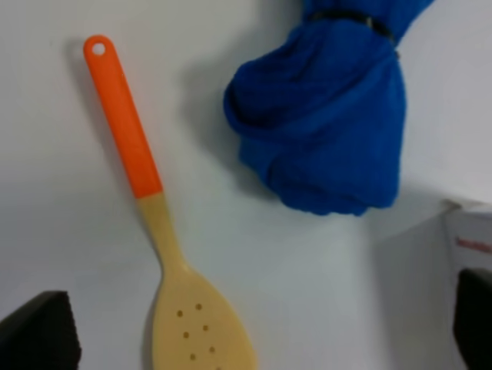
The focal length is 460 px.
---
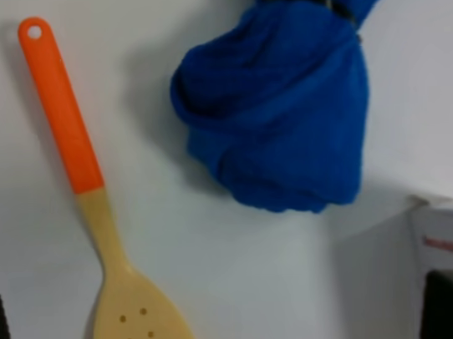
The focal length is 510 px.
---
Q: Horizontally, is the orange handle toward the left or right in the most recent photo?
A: left
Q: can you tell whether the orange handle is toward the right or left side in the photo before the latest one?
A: left
